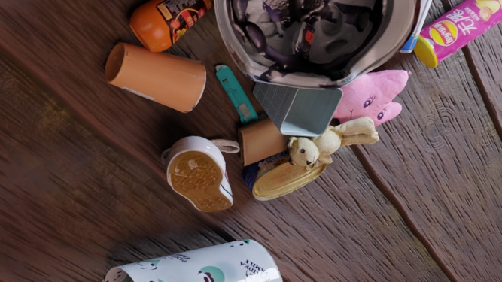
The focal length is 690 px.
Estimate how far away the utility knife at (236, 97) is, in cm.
109.3
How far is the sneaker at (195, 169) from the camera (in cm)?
108.2
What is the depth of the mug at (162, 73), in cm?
95.8
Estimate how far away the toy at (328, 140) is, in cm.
115.4
